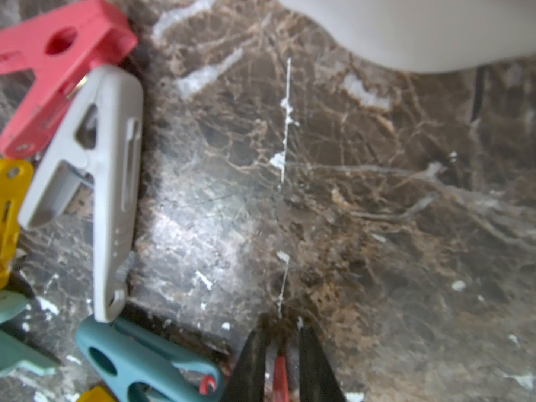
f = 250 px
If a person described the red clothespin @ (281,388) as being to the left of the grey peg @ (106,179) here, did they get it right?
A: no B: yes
A
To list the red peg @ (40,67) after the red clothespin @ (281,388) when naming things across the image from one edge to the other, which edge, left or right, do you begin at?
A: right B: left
A
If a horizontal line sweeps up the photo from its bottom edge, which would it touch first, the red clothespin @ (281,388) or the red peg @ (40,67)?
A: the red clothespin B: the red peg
A
